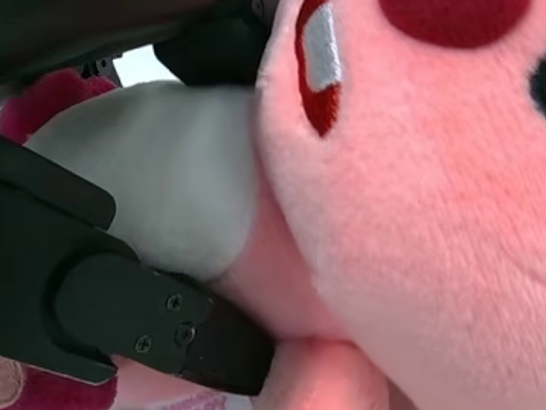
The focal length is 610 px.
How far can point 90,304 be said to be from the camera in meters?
0.086

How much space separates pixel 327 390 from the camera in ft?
0.339

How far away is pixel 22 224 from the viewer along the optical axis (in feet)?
0.259

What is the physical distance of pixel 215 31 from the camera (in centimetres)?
11.0

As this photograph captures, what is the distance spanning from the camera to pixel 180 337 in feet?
0.323

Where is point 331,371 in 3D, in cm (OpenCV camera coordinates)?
(1.0, 2.8, 10.5)

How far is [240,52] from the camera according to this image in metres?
0.111

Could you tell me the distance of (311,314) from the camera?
0.352 ft

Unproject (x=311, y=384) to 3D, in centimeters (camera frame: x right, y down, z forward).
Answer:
(0.6, 3.0, 10.4)

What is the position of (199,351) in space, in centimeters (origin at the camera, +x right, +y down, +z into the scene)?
(-1.3, 2.5, 10.2)

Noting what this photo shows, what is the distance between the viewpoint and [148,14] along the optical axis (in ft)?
0.255

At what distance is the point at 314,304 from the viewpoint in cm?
10.6
